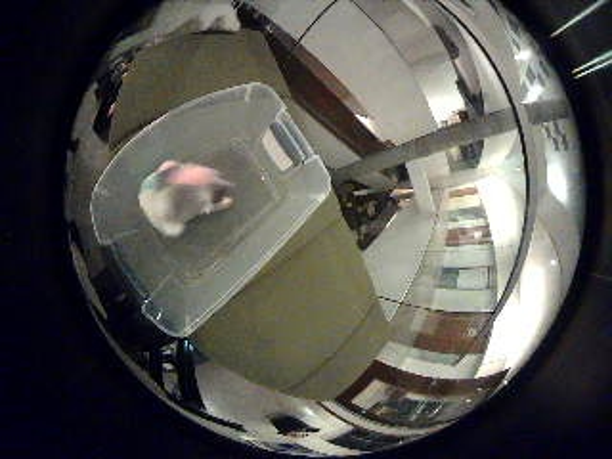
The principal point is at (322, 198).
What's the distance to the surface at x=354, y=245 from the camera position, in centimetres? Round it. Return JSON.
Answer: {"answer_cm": 63}
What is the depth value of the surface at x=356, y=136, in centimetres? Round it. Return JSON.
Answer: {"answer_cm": 495}
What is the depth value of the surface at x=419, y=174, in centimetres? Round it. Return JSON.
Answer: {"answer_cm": 417}
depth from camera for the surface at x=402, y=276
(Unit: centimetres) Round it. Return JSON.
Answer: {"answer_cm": 241}
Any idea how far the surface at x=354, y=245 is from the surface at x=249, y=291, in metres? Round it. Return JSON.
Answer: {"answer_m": 0.46}
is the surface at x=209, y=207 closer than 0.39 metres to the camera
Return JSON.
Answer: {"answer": true}
